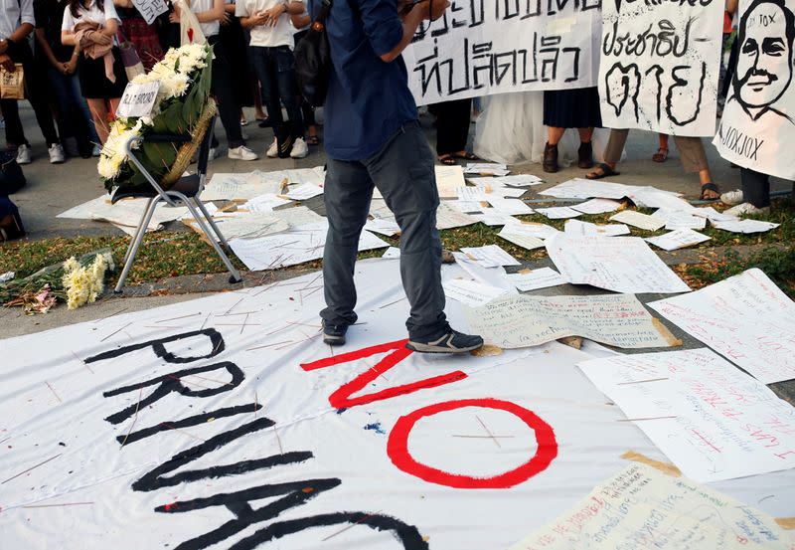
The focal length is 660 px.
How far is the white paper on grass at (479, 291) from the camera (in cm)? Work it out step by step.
Endpoints: (445, 281), (499, 297)
True size ≈ 28.2 cm
Size in pixels = sqrt((499 - 445)^2 + (297 - 281)^2) = 56 px
Depth = focal length * true size / size in pixels = 660 * 28.2 / 56 = 332.4 cm
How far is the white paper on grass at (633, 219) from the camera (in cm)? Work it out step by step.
Endpoints: (615, 213), (663, 227)
True size ≈ 32.9 cm
Size in pixels = sqrt((663 - 615)^2 + (227 - 213)^2) = 50 px
Depth = focal length * true size / size in pixels = 660 * 32.9 / 50 = 434.3 cm
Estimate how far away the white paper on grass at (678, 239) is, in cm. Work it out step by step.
Endpoints: (645, 239), (710, 237)
True size ≈ 39.2 cm
Size in pixels = sqrt((710 - 645)^2 + (239 - 237)^2) = 65 px
Depth = focal length * true size / size in pixels = 660 * 39.2 / 65 = 398.0 cm
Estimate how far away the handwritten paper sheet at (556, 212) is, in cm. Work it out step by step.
Endpoints: (540, 213), (581, 212)
True size ≈ 28.5 cm
Size in pixels = sqrt((581 - 540)^2 + (213 - 212)^2) = 41 px
Depth = focal length * true size / size in pixels = 660 * 28.5 / 41 = 458.8 cm
